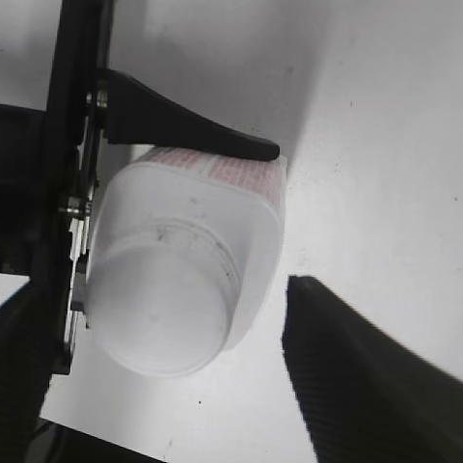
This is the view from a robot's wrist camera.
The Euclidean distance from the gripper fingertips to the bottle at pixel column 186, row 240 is 2.0 centimetres.
